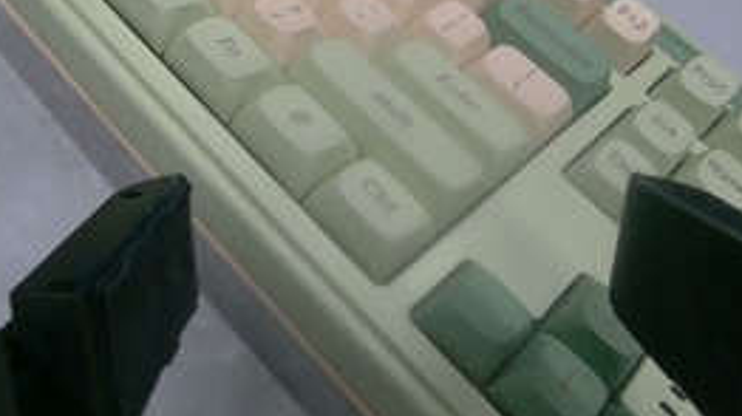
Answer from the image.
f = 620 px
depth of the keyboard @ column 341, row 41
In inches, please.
The depth of the keyboard @ column 341, row 41 is 5.6 inches.
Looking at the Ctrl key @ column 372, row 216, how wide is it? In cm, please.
The width across the Ctrl key @ column 372, row 216 works out to 2.2 centimetres.
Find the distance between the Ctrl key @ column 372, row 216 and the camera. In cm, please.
The range from the camera to the Ctrl key @ column 372, row 216 is 11.9 centimetres.
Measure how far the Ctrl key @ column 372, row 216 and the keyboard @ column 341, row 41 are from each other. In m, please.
The vector from the Ctrl key @ column 372, row 216 to the keyboard @ column 341, row 41 has a length of 0.047 metres.
